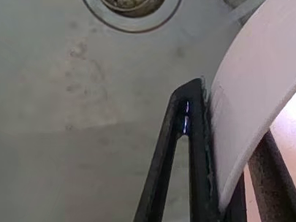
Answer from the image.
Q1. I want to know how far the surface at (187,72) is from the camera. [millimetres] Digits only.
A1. 525

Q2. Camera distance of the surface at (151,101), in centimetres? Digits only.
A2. 50.9

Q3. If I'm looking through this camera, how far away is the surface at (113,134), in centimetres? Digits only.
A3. 49.3

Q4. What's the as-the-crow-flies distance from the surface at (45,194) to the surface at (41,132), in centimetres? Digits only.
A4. 6.1

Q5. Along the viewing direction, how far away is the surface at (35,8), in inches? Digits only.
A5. 18.5

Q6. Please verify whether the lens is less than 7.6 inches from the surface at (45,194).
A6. No

